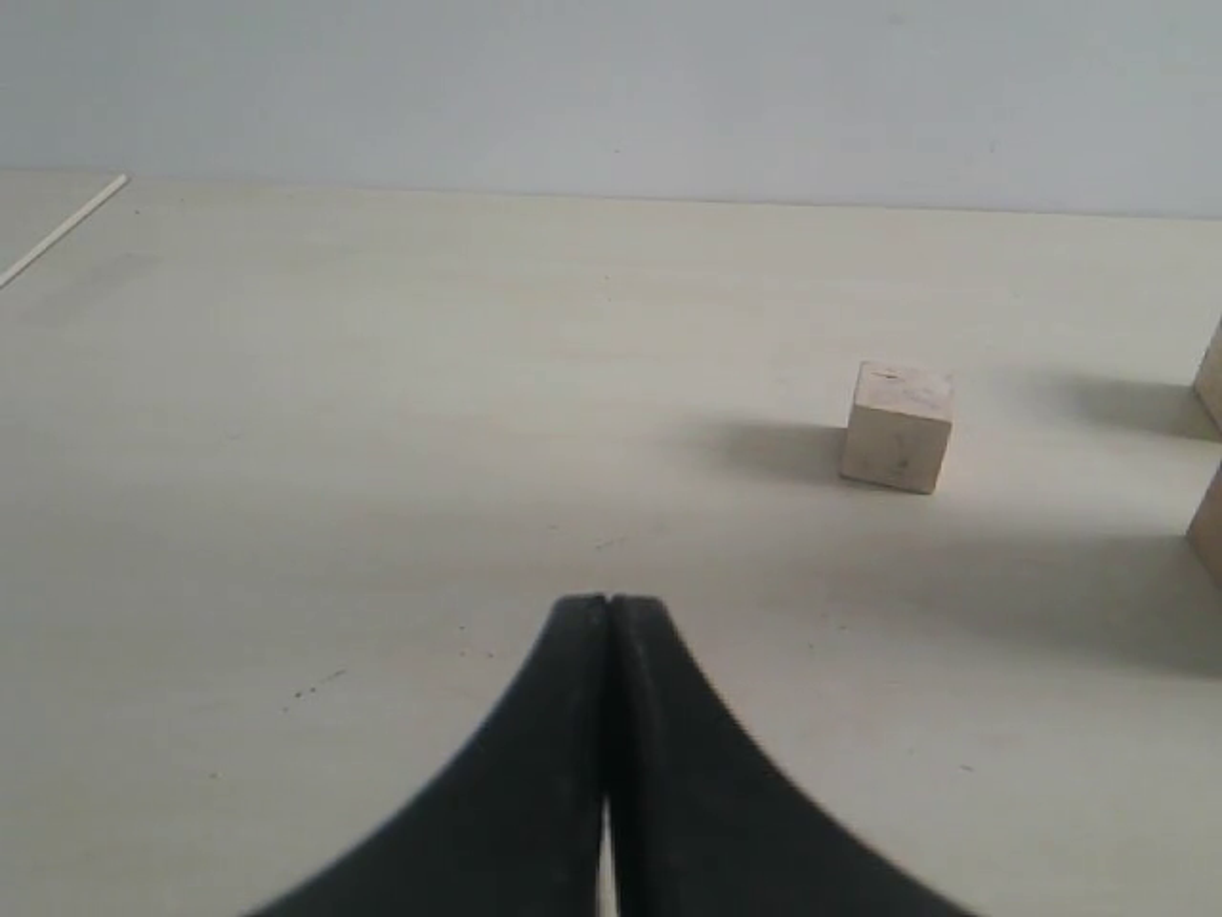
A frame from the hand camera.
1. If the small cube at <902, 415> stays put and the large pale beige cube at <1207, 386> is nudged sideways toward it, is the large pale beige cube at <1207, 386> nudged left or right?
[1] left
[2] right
1
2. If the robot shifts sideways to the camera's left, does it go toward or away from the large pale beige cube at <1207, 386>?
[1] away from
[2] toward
1
